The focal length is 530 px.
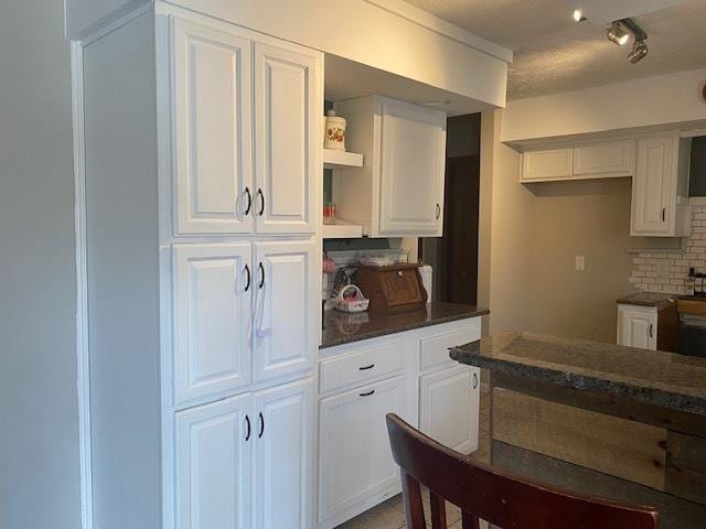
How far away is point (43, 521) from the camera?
79.1 inches

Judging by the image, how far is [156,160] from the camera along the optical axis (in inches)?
65.9

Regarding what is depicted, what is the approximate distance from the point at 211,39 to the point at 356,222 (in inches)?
52.6

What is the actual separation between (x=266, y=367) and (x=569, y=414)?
1.12 meters

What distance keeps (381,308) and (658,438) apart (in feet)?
6.27

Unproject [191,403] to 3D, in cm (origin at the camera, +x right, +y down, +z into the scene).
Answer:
(-54, 47, 178)

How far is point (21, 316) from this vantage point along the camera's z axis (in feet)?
6.29

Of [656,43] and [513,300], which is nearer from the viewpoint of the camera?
[656,43]

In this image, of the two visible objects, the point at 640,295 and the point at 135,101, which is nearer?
the point at 135,101

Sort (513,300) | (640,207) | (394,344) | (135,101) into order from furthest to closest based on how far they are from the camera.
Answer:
(513,300)
(640,207)
(394,344)
(135,101)

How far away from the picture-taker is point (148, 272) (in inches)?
68.2

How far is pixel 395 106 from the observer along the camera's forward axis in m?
2.88

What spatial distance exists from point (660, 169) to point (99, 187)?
3.75 meters

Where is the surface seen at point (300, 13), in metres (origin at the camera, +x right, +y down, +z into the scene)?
(-0.20, -0.97, 2.04)

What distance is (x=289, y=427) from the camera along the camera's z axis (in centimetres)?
211

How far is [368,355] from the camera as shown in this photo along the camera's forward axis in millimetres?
2438

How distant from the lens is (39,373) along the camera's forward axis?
1966 millimetres

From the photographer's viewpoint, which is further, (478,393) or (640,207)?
(640,207)

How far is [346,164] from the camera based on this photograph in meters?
2.74

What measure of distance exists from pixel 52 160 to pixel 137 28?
62cm

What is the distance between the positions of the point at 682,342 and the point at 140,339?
3.75 metres

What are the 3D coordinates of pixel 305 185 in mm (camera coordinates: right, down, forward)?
(-191, -313, 2113)

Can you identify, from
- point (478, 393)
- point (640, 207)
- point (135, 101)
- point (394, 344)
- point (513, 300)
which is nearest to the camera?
point (135, 101)
